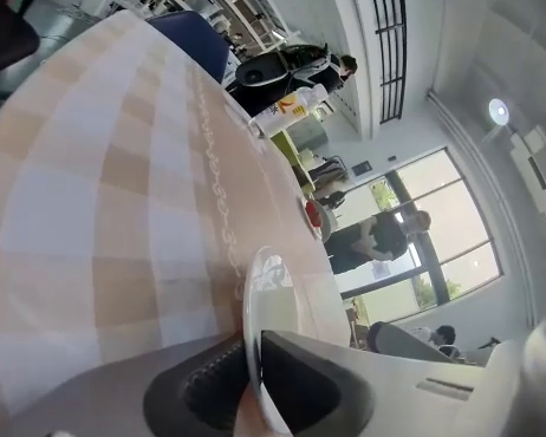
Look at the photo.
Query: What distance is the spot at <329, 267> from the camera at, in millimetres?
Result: I'd estimate 544 millimetres.
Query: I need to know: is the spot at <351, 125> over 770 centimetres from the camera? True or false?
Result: False.
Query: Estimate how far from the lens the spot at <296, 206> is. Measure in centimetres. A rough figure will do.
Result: Somewhere near 47 centimetres.
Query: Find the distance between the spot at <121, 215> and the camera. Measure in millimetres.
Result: Looks like 74 millimetres.
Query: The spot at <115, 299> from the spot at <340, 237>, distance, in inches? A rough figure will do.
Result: It's about 69 inches.
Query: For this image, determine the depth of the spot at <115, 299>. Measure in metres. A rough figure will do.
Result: I'd estimate 0.05 metres.
